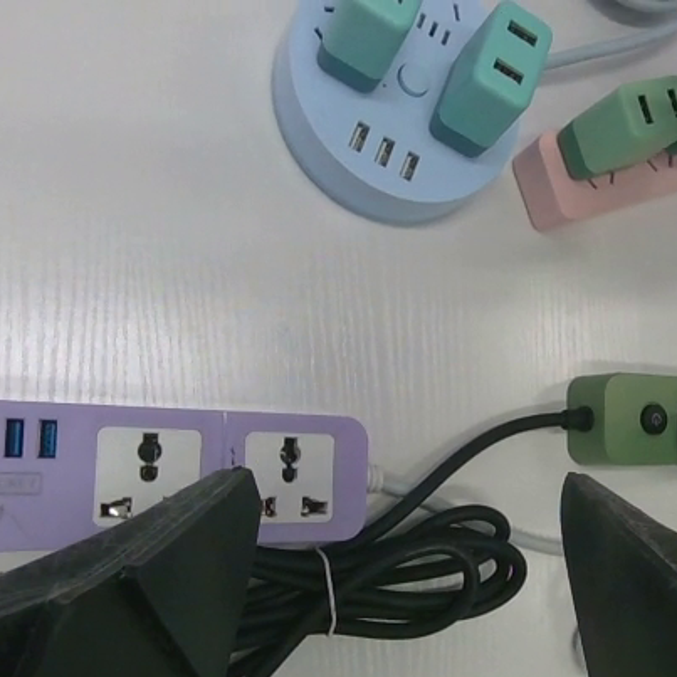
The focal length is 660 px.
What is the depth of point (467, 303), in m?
0.32
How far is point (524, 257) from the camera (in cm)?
33.1
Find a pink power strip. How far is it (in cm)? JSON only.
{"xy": [560, 200], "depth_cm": 31.1}
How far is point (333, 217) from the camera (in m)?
0.29
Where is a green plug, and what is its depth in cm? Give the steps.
Pixel: (645, 116)
Edge pixels: (610, 94), (643, 160)
Span in pixels = sqrt((643 - 610)**2 + (160 - 94)**2) = 74 px
Actual span ~ 3.2 cm
Distance from the camera = focal length * actual span / span in pixels = 660 * 3.2 / 74 = 28.5 cm
